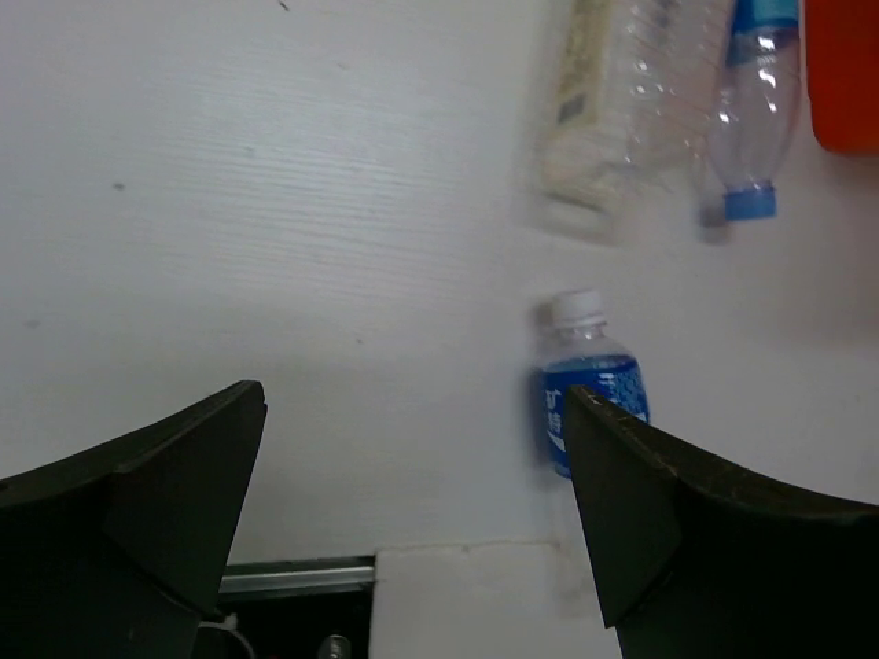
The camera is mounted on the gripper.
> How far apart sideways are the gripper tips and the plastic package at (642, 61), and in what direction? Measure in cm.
right by 12.3 cm
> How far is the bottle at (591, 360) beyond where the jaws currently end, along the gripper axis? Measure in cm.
approx. 11.8 cm
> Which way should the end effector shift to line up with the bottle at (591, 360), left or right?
right
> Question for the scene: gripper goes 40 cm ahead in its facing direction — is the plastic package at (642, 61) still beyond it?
nope
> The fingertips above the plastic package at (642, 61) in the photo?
nope
